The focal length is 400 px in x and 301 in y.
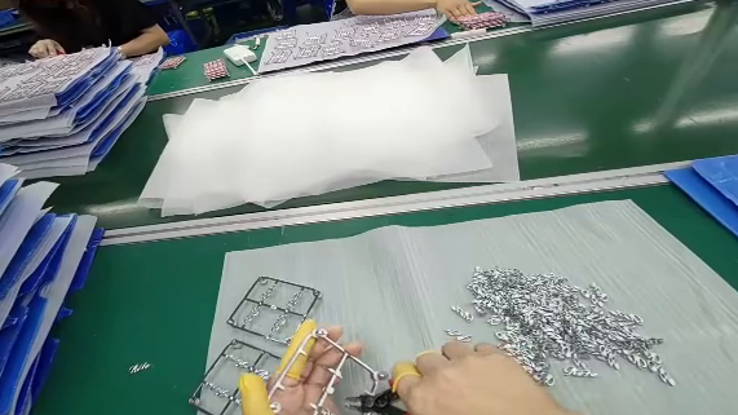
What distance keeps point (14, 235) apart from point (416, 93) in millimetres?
708

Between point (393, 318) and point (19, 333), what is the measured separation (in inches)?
16.76

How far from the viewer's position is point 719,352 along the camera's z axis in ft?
1.352

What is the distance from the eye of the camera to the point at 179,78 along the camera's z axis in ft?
3.626

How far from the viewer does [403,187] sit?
1.953ft

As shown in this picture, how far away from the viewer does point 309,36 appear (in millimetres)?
1139

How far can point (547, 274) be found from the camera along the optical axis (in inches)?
18.65

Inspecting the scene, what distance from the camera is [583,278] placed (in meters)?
0.470

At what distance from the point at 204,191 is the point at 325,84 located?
1.473ft

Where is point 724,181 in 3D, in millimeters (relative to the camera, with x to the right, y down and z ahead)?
(406, -44, 544)

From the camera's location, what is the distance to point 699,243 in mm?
502

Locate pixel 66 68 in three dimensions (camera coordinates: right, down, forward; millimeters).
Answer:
(-709, -432, 811)

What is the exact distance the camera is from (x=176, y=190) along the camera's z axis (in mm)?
638

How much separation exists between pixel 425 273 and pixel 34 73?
1059 mm

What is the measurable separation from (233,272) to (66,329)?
0.792 ft

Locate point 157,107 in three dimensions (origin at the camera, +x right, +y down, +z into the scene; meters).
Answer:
(-0.573, -0.360, 0.990)

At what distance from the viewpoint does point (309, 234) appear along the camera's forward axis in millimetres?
543
